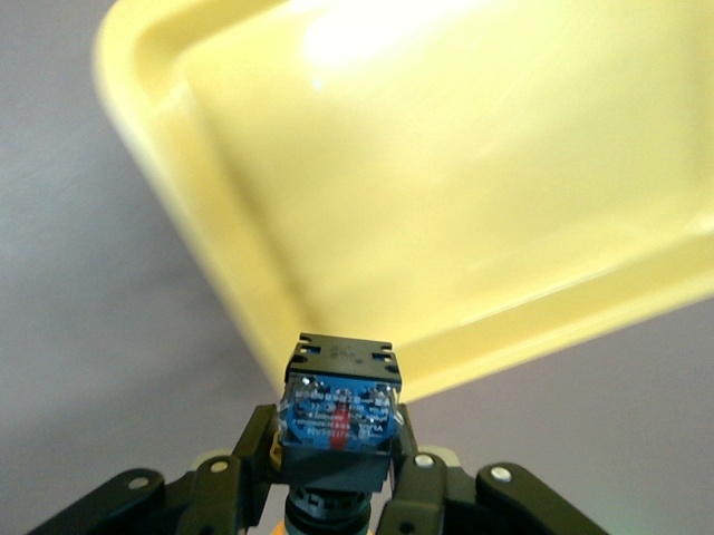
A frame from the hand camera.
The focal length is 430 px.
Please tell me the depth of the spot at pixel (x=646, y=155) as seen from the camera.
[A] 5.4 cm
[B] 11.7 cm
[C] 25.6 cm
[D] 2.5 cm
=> [C] 25.6 cm
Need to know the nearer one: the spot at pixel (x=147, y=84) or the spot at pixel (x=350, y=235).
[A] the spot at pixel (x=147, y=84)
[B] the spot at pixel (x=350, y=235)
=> [A] the spot at pixel (x=147, y=84)
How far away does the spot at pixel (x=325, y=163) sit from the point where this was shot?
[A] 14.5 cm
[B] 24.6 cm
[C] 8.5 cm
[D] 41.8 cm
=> [B] 24.6 cm
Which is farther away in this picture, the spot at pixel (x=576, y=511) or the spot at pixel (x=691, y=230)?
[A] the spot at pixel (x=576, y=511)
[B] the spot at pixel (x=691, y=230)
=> [B] the spot at pixel (x=691, y=230)
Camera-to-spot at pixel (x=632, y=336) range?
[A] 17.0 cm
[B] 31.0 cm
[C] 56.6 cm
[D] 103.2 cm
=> [B] 31.0 cm
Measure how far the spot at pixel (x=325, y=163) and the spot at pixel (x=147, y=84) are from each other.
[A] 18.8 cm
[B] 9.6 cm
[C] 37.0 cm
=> [B] 9.6 cm
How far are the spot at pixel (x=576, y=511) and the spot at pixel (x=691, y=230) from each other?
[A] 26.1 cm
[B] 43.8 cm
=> [A] 26.1 cm
